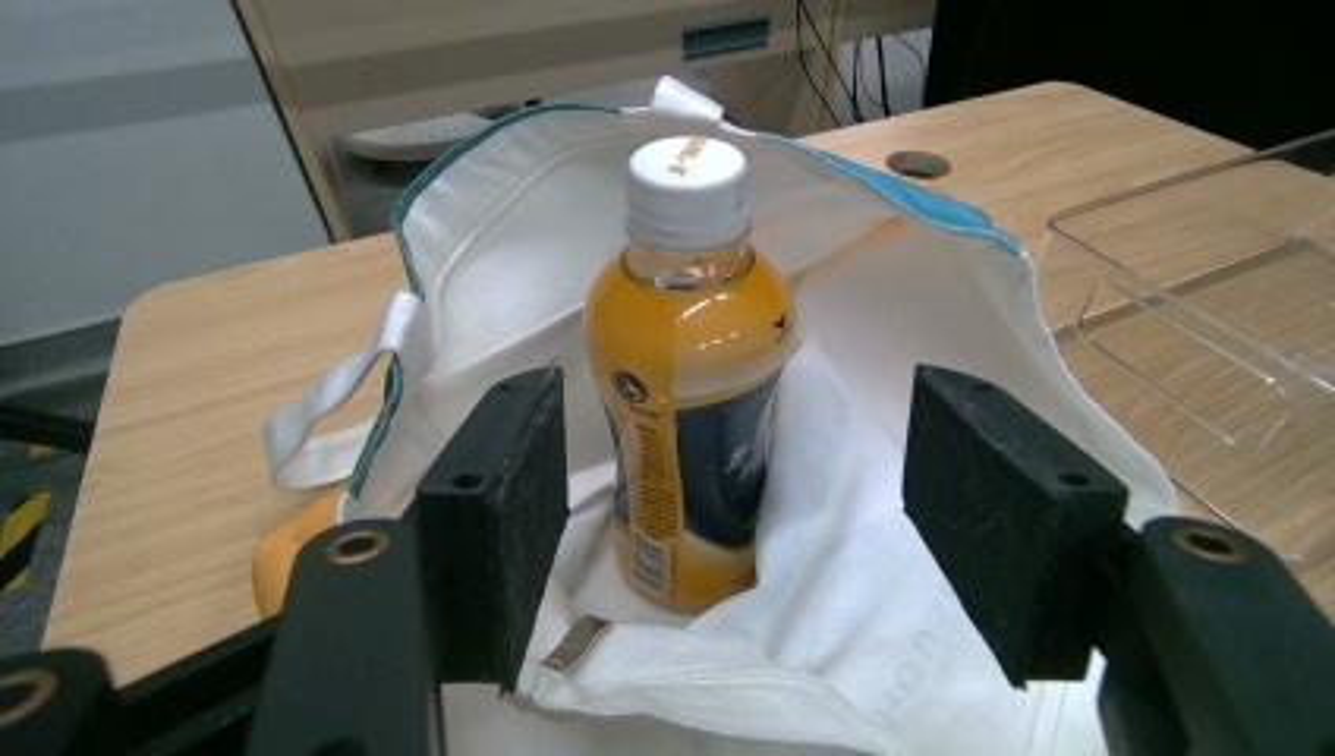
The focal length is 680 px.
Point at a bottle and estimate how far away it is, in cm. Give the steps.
Position in the image: (687, 360)
Edges: (599, 388), (786, 360)
Size in pixels = √((786 - 599)² + (388 - 360)²) = 189 px
True size ≈ 5.2 cm
Distance from the camera = focal length · true size / size in pixels = 680 · 5.2 / 189 = 18.7 cm
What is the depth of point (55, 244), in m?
1.180
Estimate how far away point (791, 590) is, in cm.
21.0
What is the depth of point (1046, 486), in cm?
6.9
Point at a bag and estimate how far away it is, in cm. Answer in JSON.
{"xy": [883, 521], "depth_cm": 23.1}
